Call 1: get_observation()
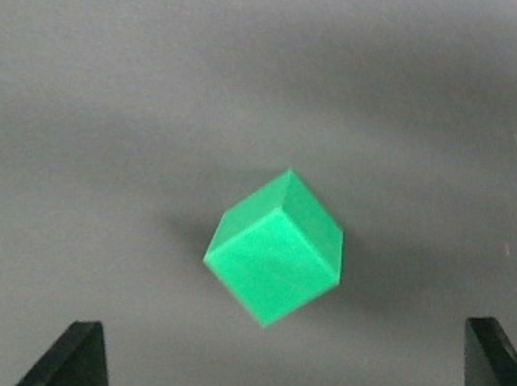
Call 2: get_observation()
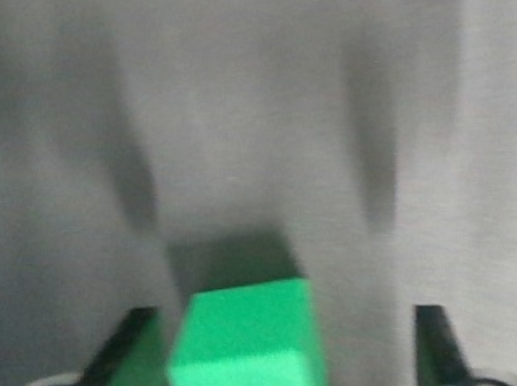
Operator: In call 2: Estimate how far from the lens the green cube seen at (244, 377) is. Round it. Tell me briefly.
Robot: It's about 14 cm away.
